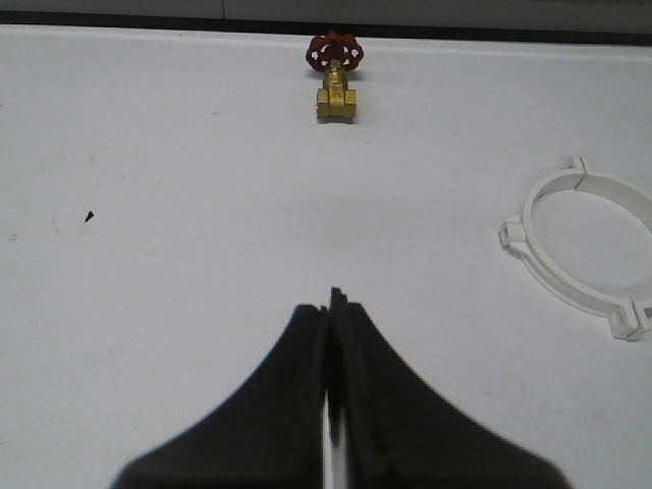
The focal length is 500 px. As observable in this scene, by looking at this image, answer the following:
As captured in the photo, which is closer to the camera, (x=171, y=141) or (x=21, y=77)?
(x=171, y=141)

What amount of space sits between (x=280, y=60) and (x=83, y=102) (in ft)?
0.604

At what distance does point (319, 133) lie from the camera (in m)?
0.439

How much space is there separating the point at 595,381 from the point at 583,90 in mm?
297

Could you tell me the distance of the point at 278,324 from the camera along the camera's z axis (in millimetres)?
335

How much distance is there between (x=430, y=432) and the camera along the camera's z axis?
0.068m

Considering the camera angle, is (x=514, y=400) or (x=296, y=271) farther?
(x=296, y=271)

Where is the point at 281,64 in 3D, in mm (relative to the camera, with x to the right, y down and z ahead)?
(-44, -154, 490)

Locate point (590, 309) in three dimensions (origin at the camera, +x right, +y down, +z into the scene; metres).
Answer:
(0.184, 0.061, 0.353)

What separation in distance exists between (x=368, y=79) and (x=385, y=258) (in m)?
0.201

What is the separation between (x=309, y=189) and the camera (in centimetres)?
40.2

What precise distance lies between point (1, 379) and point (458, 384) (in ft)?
0.921

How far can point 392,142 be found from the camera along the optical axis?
17.30 inches

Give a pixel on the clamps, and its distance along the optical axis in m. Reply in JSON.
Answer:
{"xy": [586, 250], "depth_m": 0.385}

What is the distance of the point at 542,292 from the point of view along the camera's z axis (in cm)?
36.2

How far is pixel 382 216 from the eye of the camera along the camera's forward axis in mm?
392

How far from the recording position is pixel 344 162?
1.383 ft

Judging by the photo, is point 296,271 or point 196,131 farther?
point 196,131
